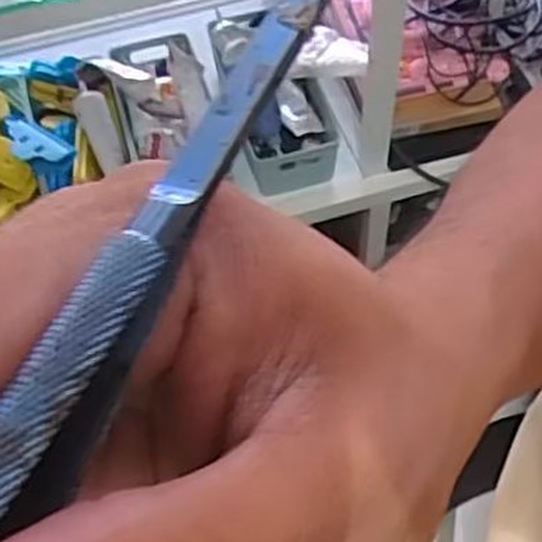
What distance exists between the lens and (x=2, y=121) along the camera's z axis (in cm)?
89.6

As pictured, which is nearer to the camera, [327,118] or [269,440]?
[269,440]

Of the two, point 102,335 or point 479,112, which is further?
point 479,112

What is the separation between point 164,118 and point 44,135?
0.461 feet

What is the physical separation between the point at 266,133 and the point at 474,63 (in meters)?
0.274

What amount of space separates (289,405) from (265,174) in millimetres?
815

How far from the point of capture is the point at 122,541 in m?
0.090

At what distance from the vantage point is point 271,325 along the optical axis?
0.388 ft

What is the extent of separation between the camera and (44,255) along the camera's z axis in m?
0.103

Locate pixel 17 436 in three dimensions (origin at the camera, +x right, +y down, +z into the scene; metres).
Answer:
(-0.028, 0.018, 0.089)

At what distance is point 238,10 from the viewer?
38.54 inches

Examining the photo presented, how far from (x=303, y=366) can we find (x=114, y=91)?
841 millimetres

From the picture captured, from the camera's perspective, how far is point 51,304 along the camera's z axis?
0.325 feet

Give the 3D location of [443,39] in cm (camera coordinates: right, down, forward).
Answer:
(20.4, -27.3, 98.6)

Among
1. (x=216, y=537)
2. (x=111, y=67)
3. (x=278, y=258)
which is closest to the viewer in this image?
(x=216, y=537)

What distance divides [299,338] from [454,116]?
903mm

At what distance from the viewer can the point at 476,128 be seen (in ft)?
3.222

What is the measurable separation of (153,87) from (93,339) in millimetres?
866

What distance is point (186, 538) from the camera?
94 millimetres

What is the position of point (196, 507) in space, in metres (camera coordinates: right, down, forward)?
(-0.009, 0.029, 0.098)

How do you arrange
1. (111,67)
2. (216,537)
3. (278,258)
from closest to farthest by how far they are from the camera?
(216,537), (278,258), (111,67)

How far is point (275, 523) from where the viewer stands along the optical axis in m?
0.100

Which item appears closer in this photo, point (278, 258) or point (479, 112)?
point (278, 258)
